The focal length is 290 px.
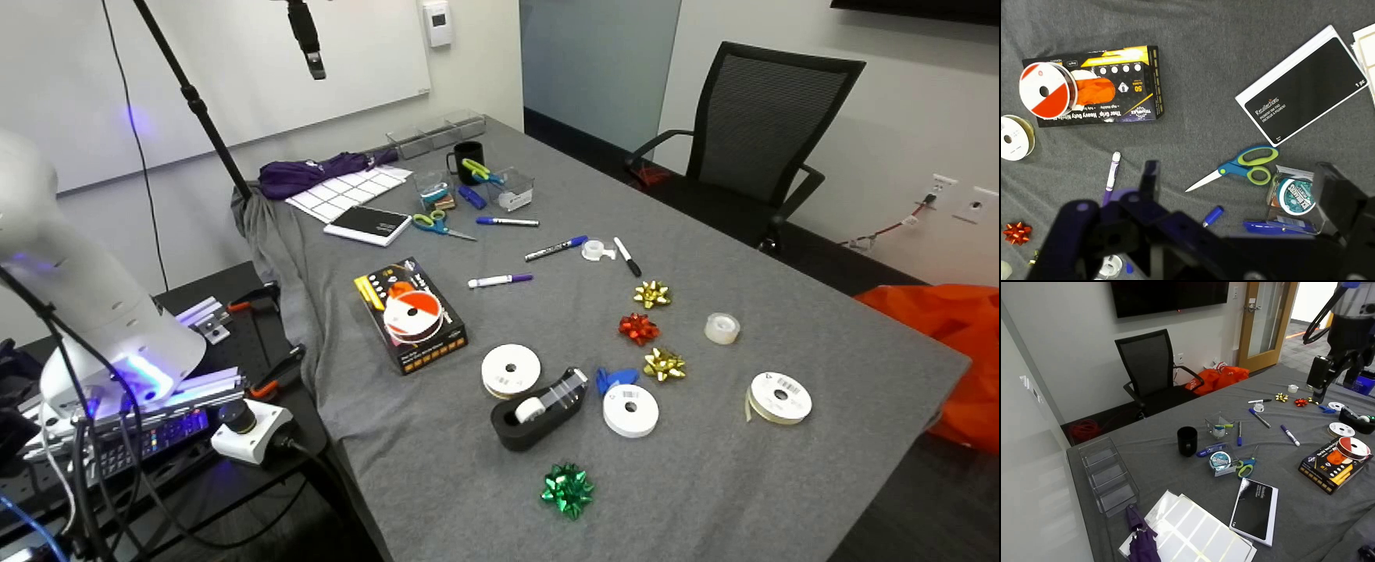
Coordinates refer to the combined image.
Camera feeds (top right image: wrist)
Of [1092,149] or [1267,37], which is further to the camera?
[1092,149]

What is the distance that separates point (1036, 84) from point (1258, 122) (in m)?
0.412

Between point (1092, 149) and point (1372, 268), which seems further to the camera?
point (1092, 149)

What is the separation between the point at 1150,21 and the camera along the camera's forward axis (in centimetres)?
52.1

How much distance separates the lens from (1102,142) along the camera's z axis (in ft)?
2.003

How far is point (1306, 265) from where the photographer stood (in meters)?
0.084

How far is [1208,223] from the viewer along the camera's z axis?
2.037 ft

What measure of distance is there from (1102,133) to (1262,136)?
332mm

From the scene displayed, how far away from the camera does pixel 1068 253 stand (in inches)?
3.30

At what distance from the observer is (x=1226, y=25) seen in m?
0.507

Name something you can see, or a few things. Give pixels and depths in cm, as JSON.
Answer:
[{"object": "red-and-white spool", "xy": [1049, 97], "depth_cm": 50.8}, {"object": "grey-cloth counter", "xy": [1190, 117], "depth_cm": 56.8}, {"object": "round mint container", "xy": [1297, 196], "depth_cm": 53.7}]

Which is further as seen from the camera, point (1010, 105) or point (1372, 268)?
point (1010, 105)

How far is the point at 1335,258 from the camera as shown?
8.4 centimetres

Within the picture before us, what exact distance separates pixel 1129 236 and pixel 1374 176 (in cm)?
58.7

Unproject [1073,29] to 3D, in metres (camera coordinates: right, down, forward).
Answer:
(-0.219, -0.211, 0.544)

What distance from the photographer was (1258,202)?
0.605 meters

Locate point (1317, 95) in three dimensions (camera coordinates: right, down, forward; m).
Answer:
(0.234, -0.081, 0.519)

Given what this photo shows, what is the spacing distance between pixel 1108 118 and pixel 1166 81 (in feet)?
0.425
